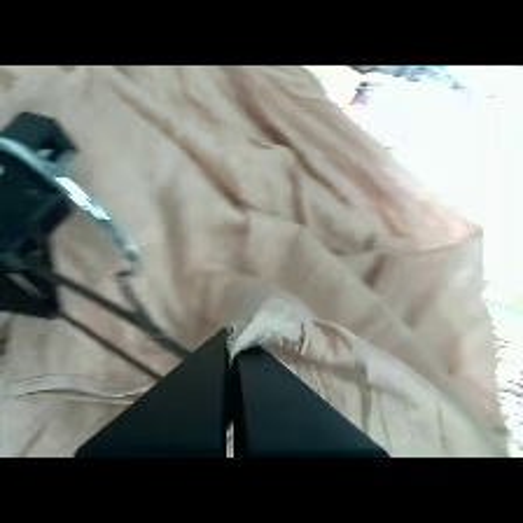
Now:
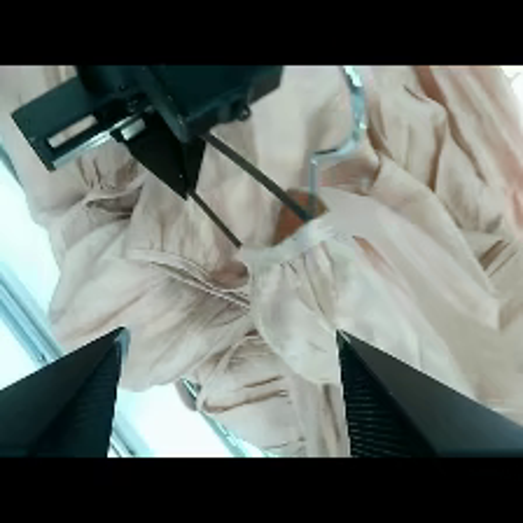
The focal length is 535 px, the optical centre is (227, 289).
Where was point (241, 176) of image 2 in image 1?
[110, 272]
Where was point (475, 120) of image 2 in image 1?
[321, 151]
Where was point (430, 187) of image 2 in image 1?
[303, 224]
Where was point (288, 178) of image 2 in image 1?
[158, 261]
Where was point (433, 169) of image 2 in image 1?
[299, 208]
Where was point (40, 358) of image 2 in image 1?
out of view
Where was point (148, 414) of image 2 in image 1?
out of view
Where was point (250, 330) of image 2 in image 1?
hidden
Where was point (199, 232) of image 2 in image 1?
[83, 344]
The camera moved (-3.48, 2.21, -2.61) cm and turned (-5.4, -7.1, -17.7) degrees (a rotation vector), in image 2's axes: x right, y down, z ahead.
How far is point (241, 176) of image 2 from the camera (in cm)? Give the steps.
In image 1: (110, 272)
Lens distortion: small
With the camera's turn undone = (110, 272) rotated by (5.4, 7.1, 17.7) degrees = (194, 198)
Shift in x = 194 − 241 = -47 px
Pixels from centre = 194 − 227 = -33 px
Depth = (focal length × move right − pixels from centre × move ahead) ÷ shift = (535 × (-3.48) − (-33) × (-2.61)) ÷ (-47) = (-1861.8 − 86.13) ÷ (-47) = -1947.93 ÷ (-47) = 41.4 cm
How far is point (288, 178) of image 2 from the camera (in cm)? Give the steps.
In image 1: (158, 261)
Lens distortion: small
With the camera's turn undone = (158, 261) rotated by (5.4, 7.1, 17.7) degrees = (243, 202)
Shift in x = 243 − 288 = -45 px
Pixels from centre = 243 − 227 = 16 px
Depth = (focal length × move right − pixels from centre × move ahead) ÷ shift = (535 × (-3.48) − 16 × (-2.61)) ÷ (-45) = (-1861.8 − (-41.76)) ÷ (-45) = -1820.04 ÷ (-45) = 40.4 cm
